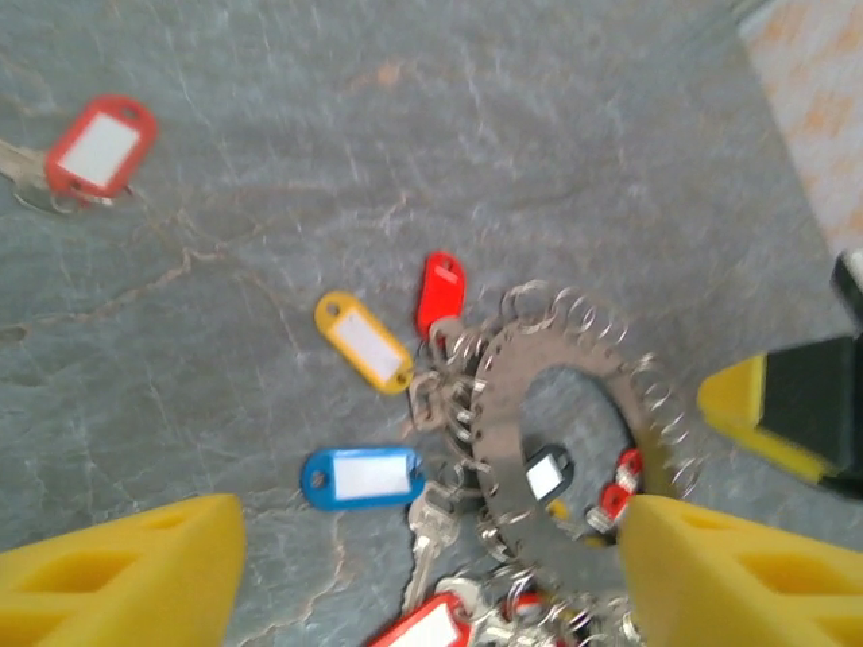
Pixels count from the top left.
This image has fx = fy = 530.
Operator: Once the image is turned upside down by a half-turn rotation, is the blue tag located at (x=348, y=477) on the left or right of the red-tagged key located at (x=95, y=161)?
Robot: Left.
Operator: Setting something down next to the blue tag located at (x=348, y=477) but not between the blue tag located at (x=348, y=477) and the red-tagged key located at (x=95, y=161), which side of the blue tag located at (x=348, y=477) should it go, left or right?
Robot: Right.
